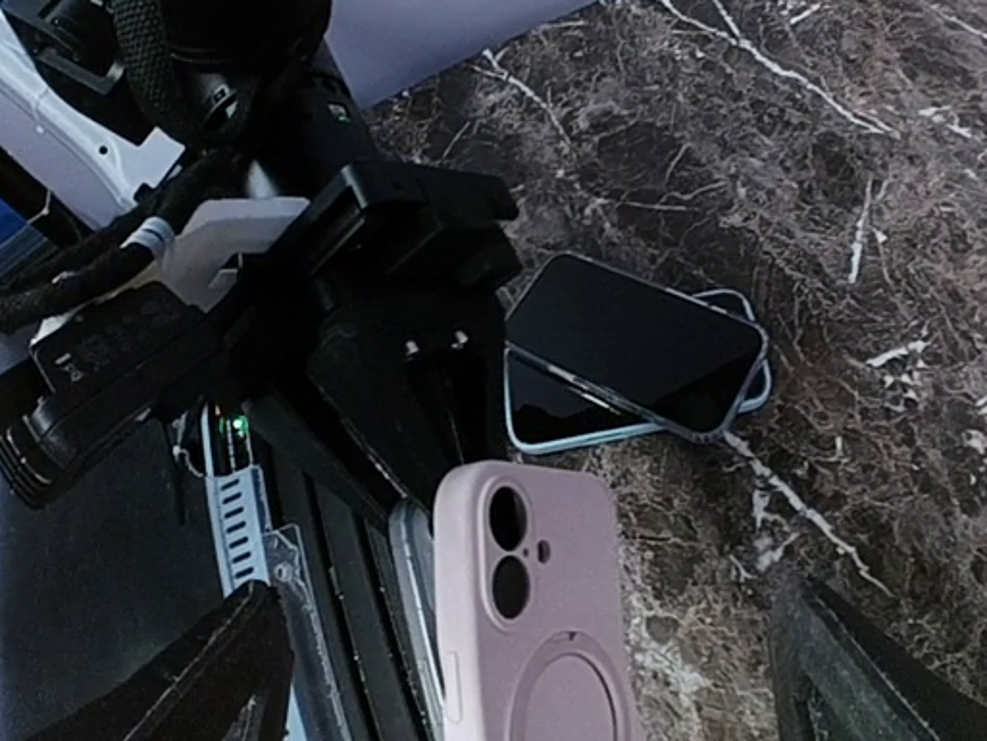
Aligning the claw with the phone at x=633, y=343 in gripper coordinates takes 58 mm to the right and 99 mm down.
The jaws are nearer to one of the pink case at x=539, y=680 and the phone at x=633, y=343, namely the pink case.
